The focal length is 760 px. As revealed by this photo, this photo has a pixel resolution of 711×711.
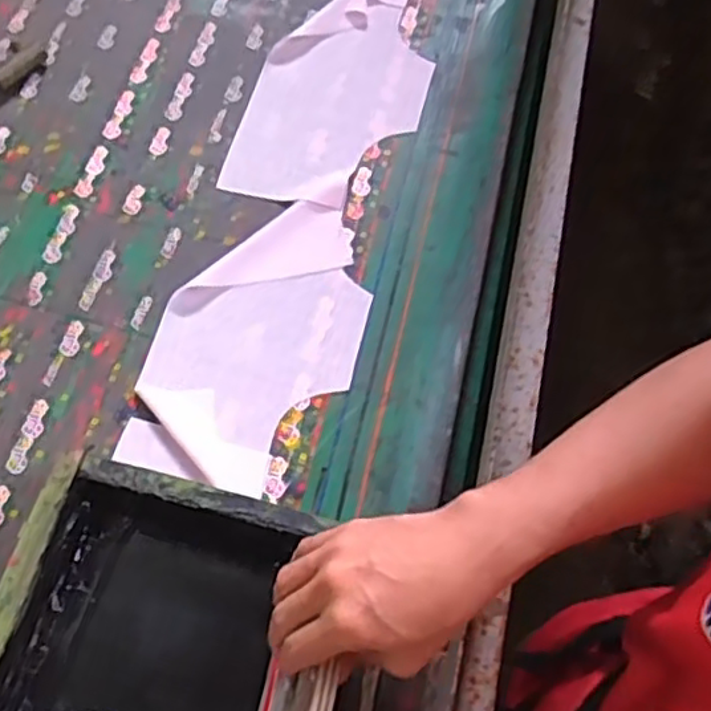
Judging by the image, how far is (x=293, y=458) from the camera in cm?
59.8

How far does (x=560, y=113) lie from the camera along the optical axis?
2.531 feet

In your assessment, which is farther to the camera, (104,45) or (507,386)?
(104,45)

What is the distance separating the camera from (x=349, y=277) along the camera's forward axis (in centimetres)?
67.6

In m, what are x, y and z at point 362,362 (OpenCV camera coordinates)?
(0.004, 0.008, 0.643)

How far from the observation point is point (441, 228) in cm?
70.9

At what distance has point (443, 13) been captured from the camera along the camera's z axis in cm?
83.8

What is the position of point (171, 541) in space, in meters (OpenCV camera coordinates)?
(-0.138, 0.140, 0.555)

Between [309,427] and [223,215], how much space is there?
0.741 feet

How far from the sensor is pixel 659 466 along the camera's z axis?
0.438 m

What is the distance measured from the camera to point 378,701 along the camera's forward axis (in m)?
0.483

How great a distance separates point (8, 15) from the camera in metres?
0.819

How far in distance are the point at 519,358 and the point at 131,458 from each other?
33.1 centimetres

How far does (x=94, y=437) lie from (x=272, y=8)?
511mm

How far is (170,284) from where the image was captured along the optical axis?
66.8cm

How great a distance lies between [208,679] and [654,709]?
28.3cm

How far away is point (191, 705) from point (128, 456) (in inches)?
7.55

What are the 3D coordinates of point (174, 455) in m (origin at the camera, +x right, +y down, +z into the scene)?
(-0.143, 0.080, 0.587)

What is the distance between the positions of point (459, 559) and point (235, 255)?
366mm
